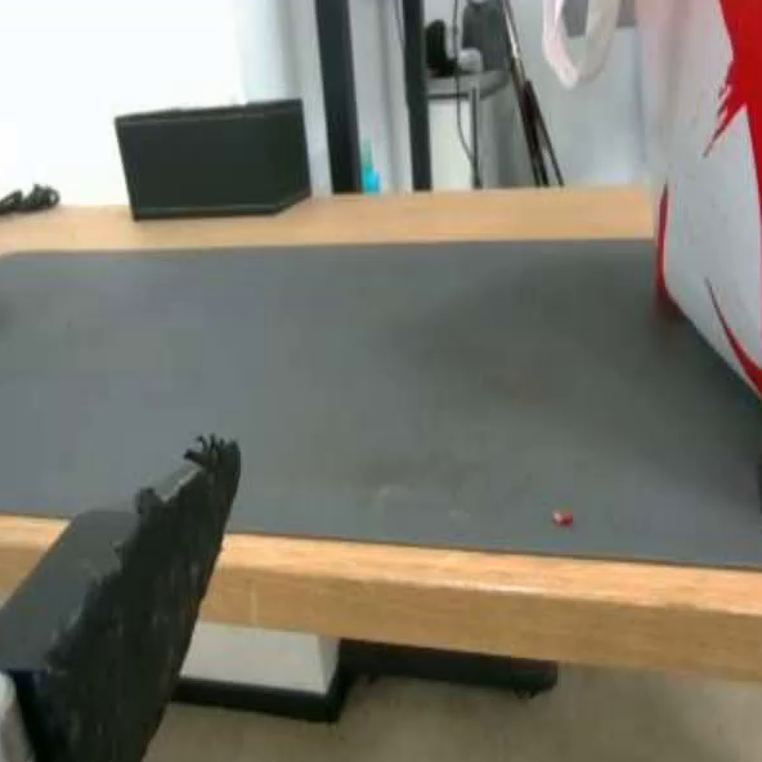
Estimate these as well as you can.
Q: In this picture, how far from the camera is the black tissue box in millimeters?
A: approx. 765 millimetres
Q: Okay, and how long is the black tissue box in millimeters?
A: approx. 228 millimetres
